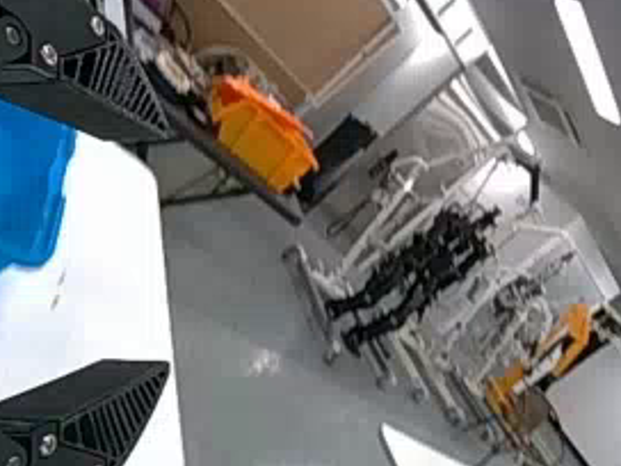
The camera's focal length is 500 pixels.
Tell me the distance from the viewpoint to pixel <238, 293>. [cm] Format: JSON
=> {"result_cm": 280.1}
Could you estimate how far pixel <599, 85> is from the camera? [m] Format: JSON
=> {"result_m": 3.770}
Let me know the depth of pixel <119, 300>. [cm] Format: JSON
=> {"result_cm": 56.6}
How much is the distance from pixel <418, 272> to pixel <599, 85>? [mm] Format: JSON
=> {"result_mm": 2167}
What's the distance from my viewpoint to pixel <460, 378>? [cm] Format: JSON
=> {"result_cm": 512.6}
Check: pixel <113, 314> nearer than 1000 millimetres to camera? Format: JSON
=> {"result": true}
